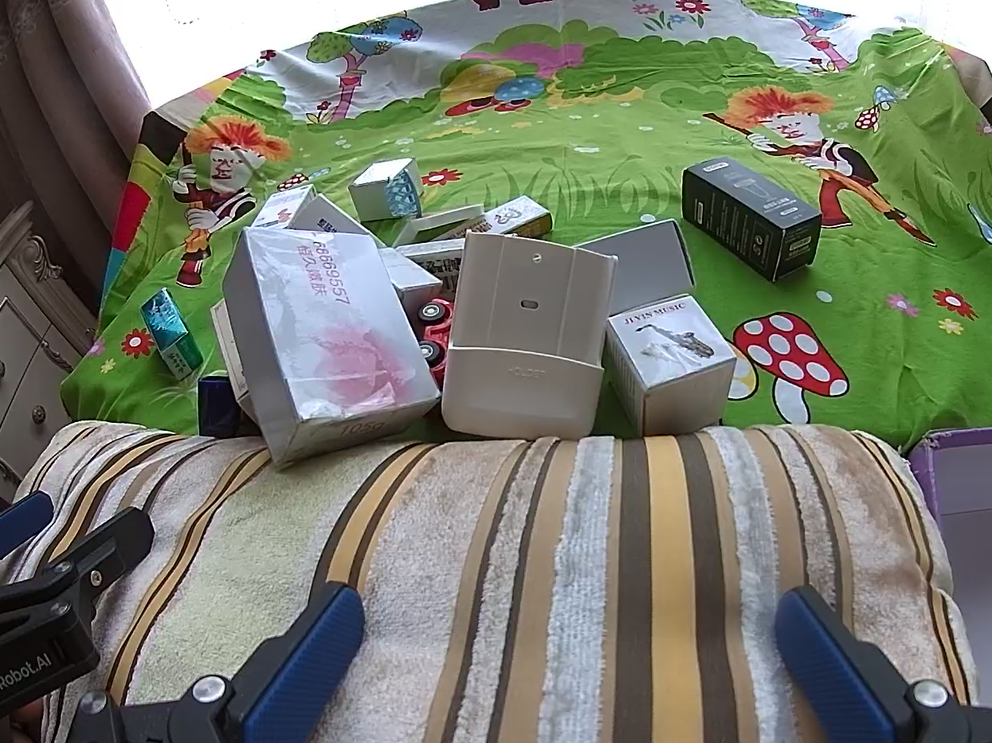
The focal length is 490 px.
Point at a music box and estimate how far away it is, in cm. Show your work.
Pixel: (671, 363)
Edges: (613, 385), (732, 349)
Apparent size = √((732 − 613)² + (385 − 349)²) = 124 px
Real size ≈ 4.9 cm
Distance from the camera = focal length × real size / apparent size = 490 × 4.9 / 124 = 19.4 cm
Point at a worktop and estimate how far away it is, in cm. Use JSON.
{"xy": [922, 212], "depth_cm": 29.2}
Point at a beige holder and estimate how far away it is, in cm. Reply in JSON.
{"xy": [523, 347], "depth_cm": 19.6}
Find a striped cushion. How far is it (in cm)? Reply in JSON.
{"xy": [563, 586], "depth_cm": 10.3}
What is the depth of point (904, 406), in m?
0.207
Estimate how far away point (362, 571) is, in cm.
11.1
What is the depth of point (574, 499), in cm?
12.3
